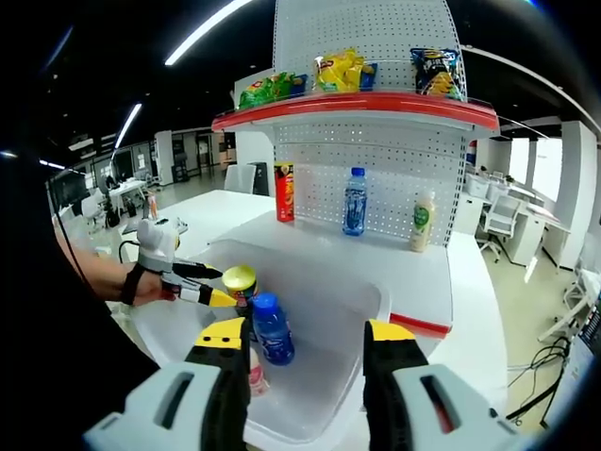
Operator: Please report the distance between the lens and the spot at pixel (212, 282).
[a] 244 millimeters [b] 132 millimeters [c] 451 millimeters [d] 832 millimeters
Robot: [c] 451 millimeters
Operator: Give the depth of the spot at pixel (196, 258) relative to the camera.
[a] 411 millimeters [b] 905 millimeters
Robot: [a] 411 millimeters
Operator: Looking at this photo, is the spot at pixel (376, 357) or the spot at pixel (312, 319) farther from where the picture was taken?
[a] the spot at pixel (376, 357) [b] the spot at pixel (312, 319)
Robot: [b] the spot at pixel (312, 319)
Operator: Estimate the distance from the camera to the spot at pixel (448, 175).
[a] 833 millimeters [b] 453 millimeters [c] 134 millimeters [d] 246 millimeters
Robot: [b] 453 millimeters
Operator: camera distance: the spot at pixel (275, 89) less than the spot at pixel (227, 274)?
[a] No [b] Yes
Robot: [a] No
Operator: Measure the straight-line distance from the spot at pixel (227, 274) to the spot at pixel (196, 258).
[a] 101 millimeters [b] 169 millimeters [c] 476 millimeters [d] 284 millimeters
Robot: [a] 101 millimeters
